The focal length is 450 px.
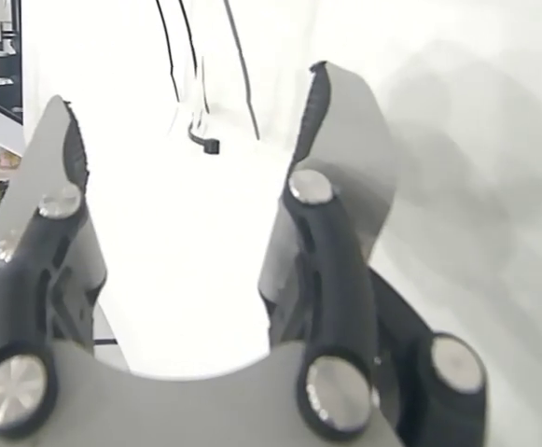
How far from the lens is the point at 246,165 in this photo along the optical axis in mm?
201

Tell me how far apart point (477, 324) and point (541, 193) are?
0.04m

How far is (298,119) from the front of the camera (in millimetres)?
169

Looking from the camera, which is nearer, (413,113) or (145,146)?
(413,113)

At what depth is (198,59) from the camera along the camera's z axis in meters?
0.21

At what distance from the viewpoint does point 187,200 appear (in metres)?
0.25

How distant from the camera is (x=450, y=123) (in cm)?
12.6

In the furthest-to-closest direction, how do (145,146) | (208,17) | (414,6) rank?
1. (145,146)
2. (208,17)
3. (414,6)

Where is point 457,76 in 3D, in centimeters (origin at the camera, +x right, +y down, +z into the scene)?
(5.1, -4.2, 12.0)

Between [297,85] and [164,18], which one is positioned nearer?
[297,85]

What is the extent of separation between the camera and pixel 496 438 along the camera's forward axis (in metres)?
0.14

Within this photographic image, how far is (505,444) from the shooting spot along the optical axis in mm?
143

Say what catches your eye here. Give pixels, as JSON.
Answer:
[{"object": "zip ties", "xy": [186, 25]}]

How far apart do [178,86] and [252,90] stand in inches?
2.86

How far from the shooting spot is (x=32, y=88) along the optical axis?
62.1cm

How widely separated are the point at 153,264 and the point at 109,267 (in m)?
0.11

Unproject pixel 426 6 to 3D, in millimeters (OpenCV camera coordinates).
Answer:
(46, -63, 119)

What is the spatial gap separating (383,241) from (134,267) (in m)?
0.24
